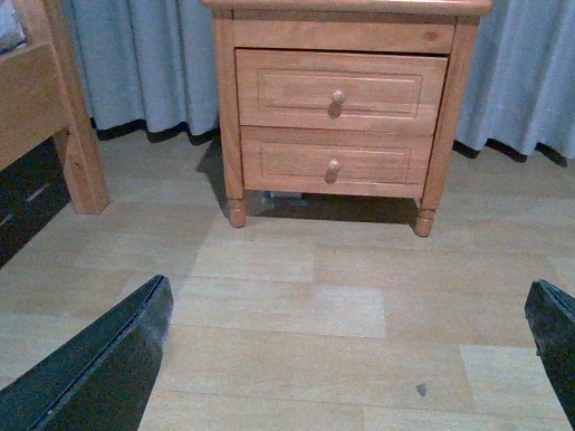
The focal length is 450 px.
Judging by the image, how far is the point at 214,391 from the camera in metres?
0.656

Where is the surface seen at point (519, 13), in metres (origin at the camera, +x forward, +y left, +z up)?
(0.987, -0.538, 0.467)

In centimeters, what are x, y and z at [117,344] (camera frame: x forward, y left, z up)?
(7.9, 2.9, -2.2)

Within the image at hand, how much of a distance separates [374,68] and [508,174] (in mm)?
646

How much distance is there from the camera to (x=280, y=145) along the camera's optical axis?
86.5 cm

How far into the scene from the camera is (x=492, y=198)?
110.0 cm

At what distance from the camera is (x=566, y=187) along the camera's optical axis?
1.141 meters

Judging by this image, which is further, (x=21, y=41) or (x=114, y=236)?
(x=114, y=236)

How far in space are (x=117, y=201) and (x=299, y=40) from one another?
1.960 ft

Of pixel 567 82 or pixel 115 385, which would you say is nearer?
pixel 115 385

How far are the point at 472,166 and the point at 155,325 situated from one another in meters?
1.283

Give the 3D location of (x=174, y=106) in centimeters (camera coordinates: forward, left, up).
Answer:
(123.6, 31.0, 30.1)

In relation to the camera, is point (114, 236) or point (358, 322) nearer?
point (358, 322)

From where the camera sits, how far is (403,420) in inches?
24.09

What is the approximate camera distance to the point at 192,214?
40.79 inches

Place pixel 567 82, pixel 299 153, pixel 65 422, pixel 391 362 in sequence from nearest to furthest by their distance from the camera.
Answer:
pixel 65 422 < pixel 391 362 < pixel 299 153 < pixel 567 82

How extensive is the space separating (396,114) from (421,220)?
24.3 cm

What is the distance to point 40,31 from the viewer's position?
31.20 inches

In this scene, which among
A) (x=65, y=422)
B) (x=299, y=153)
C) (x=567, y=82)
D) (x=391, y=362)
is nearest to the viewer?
(x=65, y=422)

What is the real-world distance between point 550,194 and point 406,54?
0.632 m

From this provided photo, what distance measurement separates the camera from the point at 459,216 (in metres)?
1.034

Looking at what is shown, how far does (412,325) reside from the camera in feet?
2.475

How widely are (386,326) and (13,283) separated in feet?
2.230
